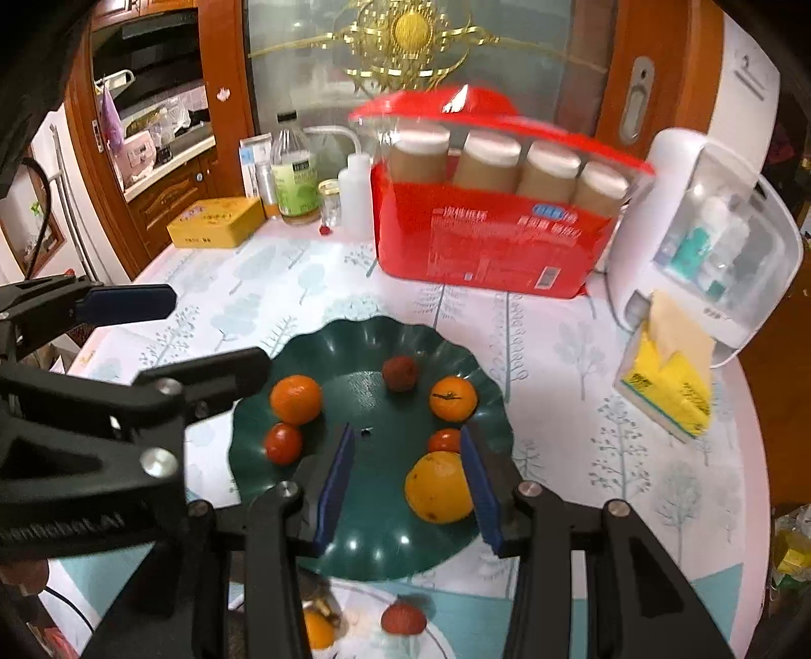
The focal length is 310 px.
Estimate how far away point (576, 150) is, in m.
0.235
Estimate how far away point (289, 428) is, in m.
0.235
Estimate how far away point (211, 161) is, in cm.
112.2
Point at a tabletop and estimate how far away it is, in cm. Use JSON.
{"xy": [582, 365], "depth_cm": 32.0}
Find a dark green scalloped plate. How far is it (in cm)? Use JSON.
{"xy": [385, 552], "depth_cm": 19.5}
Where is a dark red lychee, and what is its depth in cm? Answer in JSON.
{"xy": [400, 374], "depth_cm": 27.6}
